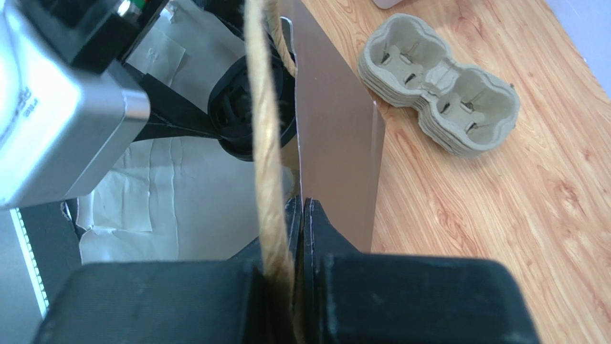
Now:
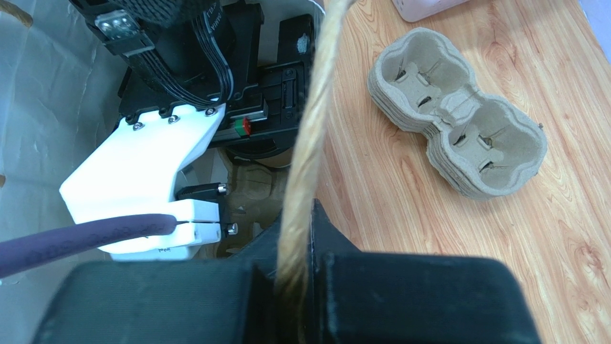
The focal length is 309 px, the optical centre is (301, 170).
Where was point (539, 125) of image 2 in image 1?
[510, 85]
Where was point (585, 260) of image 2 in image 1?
[563, 196]
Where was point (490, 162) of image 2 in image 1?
[474, 123]
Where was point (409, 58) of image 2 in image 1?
[391, 42]
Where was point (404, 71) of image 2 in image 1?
[387, 54]
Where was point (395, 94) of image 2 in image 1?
[385, 76]
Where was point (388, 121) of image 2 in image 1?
[381, 100]
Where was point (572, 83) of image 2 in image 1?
[532, 45]
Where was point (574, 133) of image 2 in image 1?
[540, 88]
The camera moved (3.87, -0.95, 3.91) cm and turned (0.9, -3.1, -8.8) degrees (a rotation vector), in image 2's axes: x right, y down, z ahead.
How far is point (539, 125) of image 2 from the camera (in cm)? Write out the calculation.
Same point in image 1: (510, 85)
Lens distortion: small
Without the rotation = (510, 85) rotated by (-0.9, 3.1, 8.8) degrees = (545, 122)
Shift in x = 545 - 539 = 6 px, too small to triangulate
Estimated depth ~ 34.1 cm
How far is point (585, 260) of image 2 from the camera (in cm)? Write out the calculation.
Same point in image 1: (563, 196)
Lens distortion: small
Without the rotation = (563, 196) rotated by (-0.9, 3.1, 8.8) degrees = (586, 245)
Shift in y = 245 - 260 = -15 px
Pixels from centre = 245 - 170 = 75 px
Depth = (focal length * move down - pixels from centre * move ahead) / shift = (309 * (-0.95) - 75 * 3.91) / (-15) = (-293.55 - 293.25) / (-15) = -586.8 / (-15) = 39.1 cm
